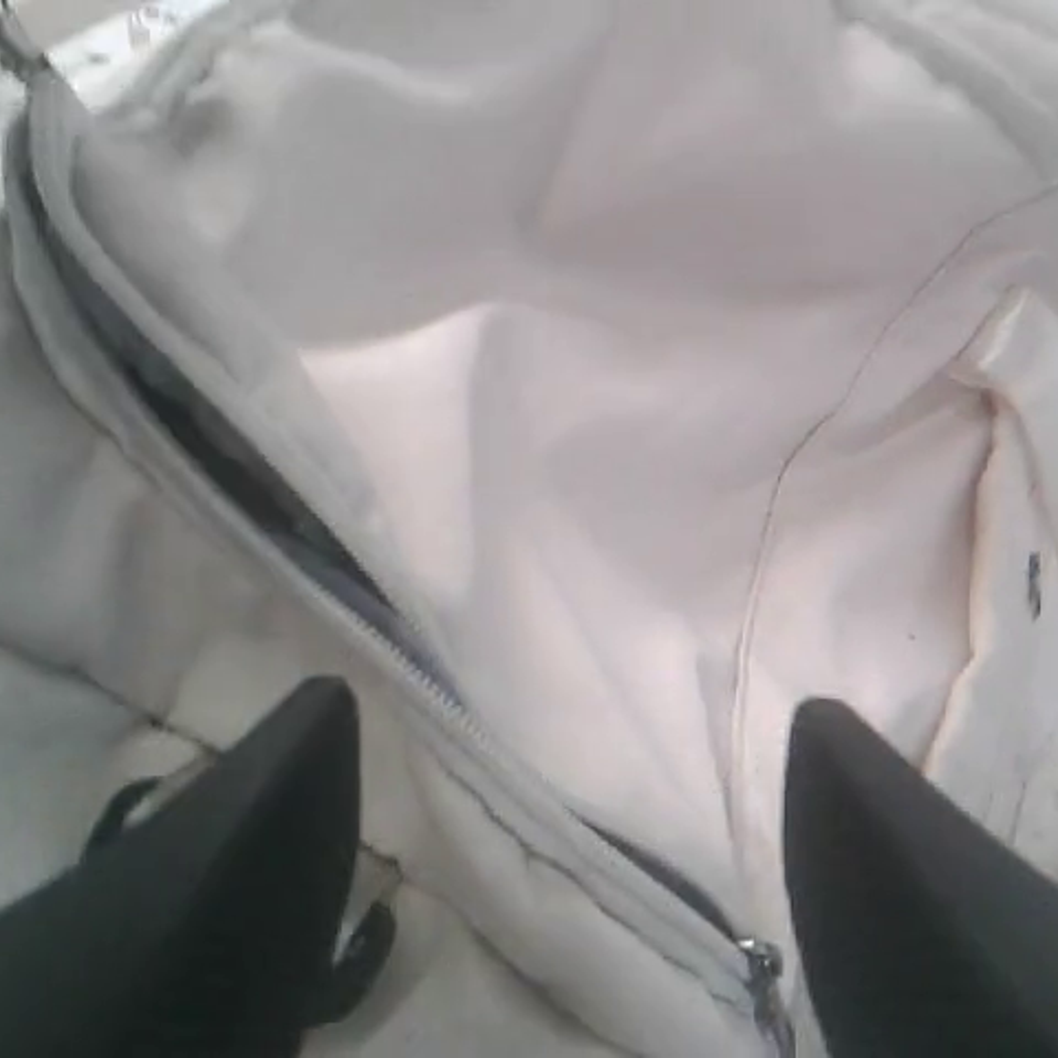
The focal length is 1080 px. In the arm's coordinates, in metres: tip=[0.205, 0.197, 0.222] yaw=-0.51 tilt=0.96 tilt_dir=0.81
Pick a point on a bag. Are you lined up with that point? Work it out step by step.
Bag: at (730, 375)
Where the gripper would land, going straight down: (283, 1004)
Gap right in the image ≈ 0.097 m
Gap up in the image ≈ 0.172 m
Image right, in the arm's axes = (cos(yaw), sin(yaw)) = (cos(-0.51), sin(-0.51)) = (0.873, -0.488)
Image up, in the arm's axes = (-sin(yaw), cos(yaw)) = (0.488, 0.873)
Move = gap right × image right + gap up × image up = 0.097 × (0.873, -0.488) + 0.172 × (0.488, 0.873) = (0.169, 0.103) m
New position = tip + move = (0.205, 0.197) + (0.169, 0.103) = (0.374, 0.300) m
Distance to move = √(0.169² + 0.103²) = 0.198 m
Lined up (within 0.02 m)? 0.198 ≥ 0.02, so no
